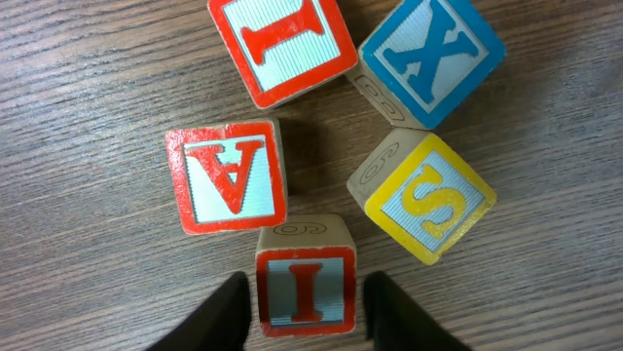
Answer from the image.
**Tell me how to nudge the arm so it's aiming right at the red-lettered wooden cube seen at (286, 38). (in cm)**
left 0.6 centimetres; up 6.8 centimetres

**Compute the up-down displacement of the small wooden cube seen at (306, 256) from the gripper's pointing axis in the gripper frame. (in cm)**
up 1.2 centimetres

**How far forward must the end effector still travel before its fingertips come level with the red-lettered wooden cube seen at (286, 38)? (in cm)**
1.6 centimetres

